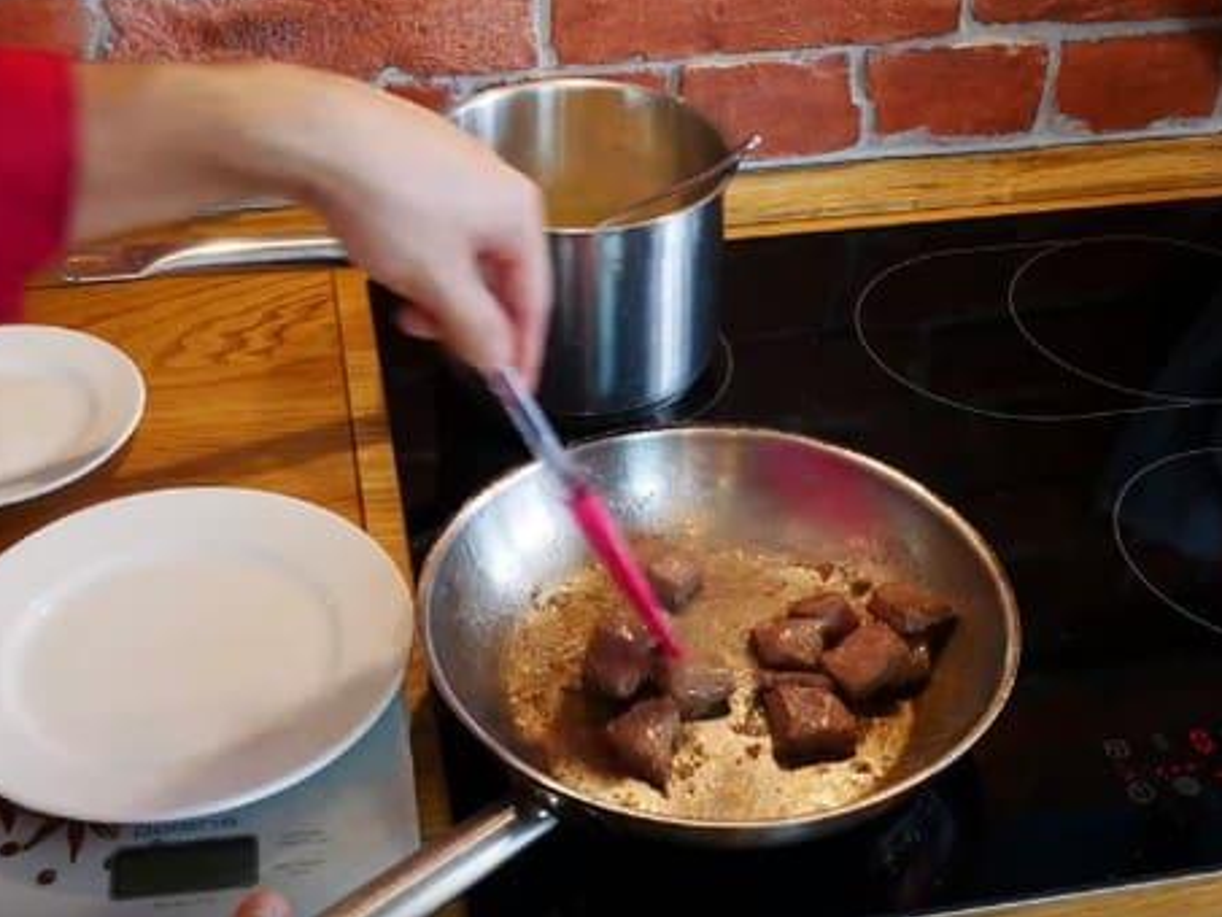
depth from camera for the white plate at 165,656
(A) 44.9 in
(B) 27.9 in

A

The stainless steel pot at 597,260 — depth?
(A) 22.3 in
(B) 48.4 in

B

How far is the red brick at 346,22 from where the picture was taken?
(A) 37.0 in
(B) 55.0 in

B

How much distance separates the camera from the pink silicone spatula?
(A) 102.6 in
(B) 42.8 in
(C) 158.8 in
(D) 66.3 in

B

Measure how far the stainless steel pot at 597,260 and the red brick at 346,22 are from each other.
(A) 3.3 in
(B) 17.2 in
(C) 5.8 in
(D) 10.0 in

D

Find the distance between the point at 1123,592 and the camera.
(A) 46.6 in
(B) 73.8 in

A

